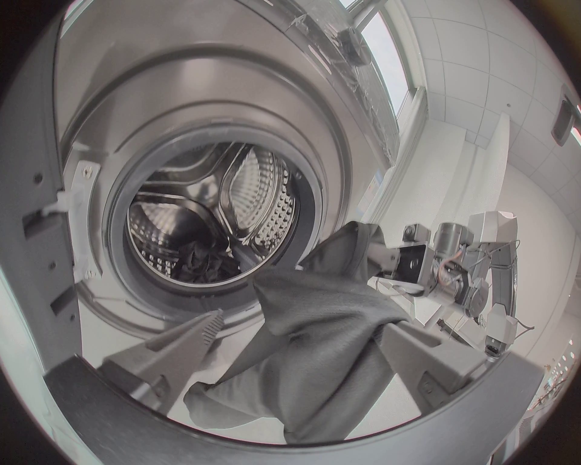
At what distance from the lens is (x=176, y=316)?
0.640 feet

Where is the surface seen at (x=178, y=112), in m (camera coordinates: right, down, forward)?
(-0.095, -0.101, 0.094)

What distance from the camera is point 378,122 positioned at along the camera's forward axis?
217 mm

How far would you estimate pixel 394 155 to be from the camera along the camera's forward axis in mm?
312

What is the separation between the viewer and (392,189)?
185.1cm

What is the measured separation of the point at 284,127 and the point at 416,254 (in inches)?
8.23

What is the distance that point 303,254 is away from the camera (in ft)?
1.014

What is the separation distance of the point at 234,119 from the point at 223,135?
19 millimetres

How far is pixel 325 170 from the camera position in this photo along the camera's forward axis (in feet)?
0.767

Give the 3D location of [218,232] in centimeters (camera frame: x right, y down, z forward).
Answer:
(-23.9, 0.1, 49.3)

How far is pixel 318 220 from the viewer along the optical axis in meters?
0.277

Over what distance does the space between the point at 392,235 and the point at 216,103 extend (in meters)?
2.511

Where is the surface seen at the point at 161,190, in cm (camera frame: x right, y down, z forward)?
(-32.8, -10.7, 32.1)

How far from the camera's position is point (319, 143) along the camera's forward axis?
7.86 inches

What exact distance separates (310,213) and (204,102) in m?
0.223

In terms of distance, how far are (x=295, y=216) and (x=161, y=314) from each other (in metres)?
0.303

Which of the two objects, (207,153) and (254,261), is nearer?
(207,153)

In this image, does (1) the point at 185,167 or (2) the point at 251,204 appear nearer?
(1) the point at 185,167

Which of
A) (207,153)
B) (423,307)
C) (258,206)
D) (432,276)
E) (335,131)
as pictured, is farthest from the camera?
(423,307)

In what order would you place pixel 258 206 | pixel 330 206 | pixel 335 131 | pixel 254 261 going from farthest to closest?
pixel 258 206 > pixel 254 261 > pixel 330 206 > pixel 335 131

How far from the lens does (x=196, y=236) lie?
1.496 feet

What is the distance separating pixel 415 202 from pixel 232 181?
2463mm

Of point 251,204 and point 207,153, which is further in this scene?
point 251,204
